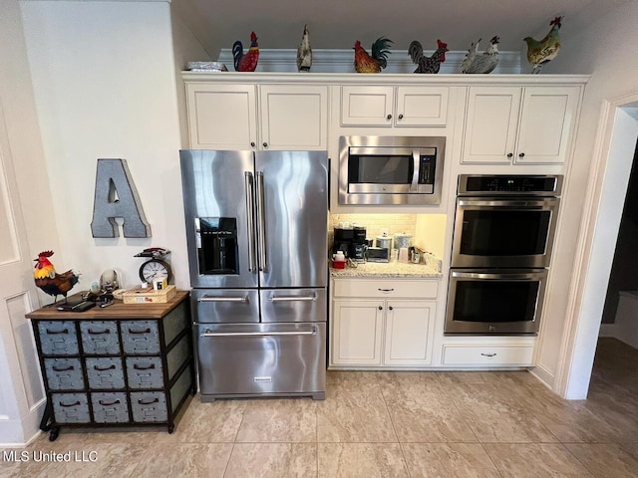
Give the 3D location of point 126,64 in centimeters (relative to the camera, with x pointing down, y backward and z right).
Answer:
(-114, -183, -126)

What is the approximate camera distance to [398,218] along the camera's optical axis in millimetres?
2684

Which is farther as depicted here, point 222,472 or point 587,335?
point 587,335

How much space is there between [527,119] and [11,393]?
3.89 m

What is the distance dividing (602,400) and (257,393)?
263 centimetres

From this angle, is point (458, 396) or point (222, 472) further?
point (458, 396)

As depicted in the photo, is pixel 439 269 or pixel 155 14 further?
pixel 439 269

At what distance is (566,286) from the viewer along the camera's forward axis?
2137 millimetres

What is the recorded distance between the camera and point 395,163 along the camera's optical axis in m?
2.17

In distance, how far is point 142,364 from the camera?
1.77 m

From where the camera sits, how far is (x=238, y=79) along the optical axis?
2.00 m

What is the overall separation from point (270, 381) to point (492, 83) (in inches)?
108

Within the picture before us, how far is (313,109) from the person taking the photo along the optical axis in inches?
82.0

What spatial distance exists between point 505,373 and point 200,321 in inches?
102

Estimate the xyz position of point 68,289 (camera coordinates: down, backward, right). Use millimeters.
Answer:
(312, -1745, -1555)

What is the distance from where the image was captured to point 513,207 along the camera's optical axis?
7.09 ft

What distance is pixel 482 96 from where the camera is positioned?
6.81 feet

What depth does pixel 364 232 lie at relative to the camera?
249cm

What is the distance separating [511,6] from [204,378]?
3372 millimetres

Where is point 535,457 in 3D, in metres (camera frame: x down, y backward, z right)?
(1.33, -1.70, 1.31)

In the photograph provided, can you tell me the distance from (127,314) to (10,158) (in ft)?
3.78
